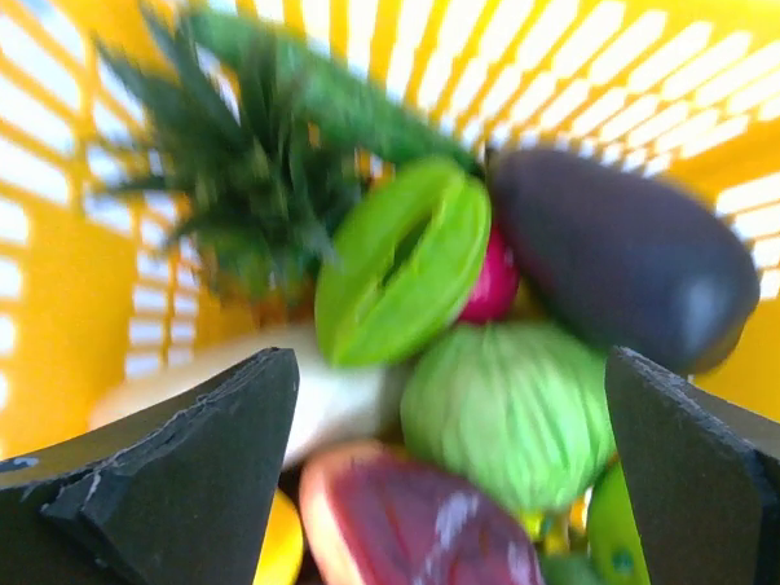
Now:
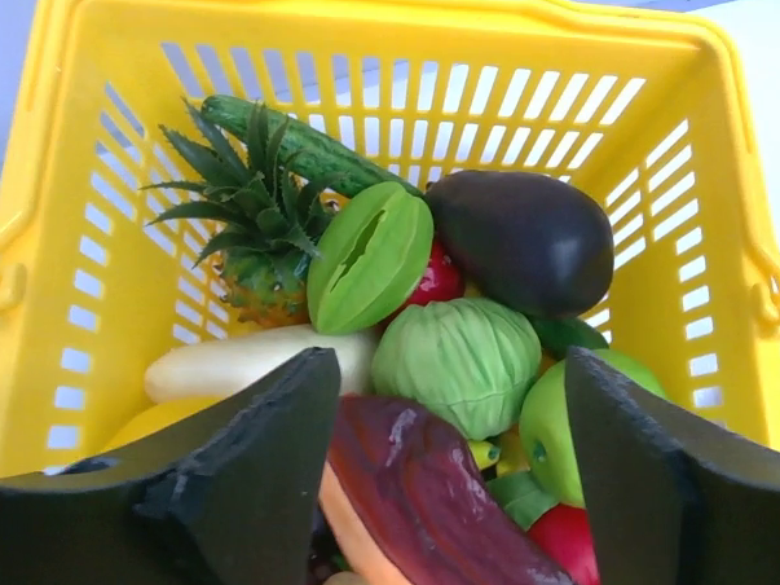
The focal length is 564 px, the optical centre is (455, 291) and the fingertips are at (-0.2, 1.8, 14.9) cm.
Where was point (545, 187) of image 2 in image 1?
[663, 195]
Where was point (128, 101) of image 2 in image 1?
out of view
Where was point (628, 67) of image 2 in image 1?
out of view
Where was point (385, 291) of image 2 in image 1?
[431, 318]
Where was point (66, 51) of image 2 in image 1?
out of view
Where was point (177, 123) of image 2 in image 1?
[126, 40]
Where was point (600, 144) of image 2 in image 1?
[741, 131]
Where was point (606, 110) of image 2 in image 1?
[775, 94]
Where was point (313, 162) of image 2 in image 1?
[339, 118]
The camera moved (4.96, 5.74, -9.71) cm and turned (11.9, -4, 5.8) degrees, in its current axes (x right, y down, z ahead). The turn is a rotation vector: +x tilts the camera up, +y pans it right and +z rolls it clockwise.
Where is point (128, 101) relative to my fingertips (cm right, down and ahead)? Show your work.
Match in image 1: out of view, so can't triangulate
Estimated depth ≈ 27.3 cm
Right of the camera ≈ -16.1 cm
Down from the camera ≈ -9.3 cm
Offset = (right, down, depth) - fingertips = (-16.1, -9.3, 27.3) - (-0.2, 1.8, 14.9) = (-15.9, -11.1, 12.4) cm
Between the fingers? no
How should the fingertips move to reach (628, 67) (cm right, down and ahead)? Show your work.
Match in image 1: out of view, so can't triangulate
Estimated depth ≈ 29.3 cm
Right of the camera = (x - centre x) * depth / focal length = (628 - 455) * 29.3 / 564 = 9.0 cm
Down from the camera = (y - centre y) * depth / focal length = (67 - 291) * 29.3 / 564 = -11.6 cm
Offset = (right, down, depth) - fingertips = (9.0, -11.6, 29.3) - (-0.2, 1.8, 14.9) = (9.2, -13.4, 14.4) cm
Between the fingers? no
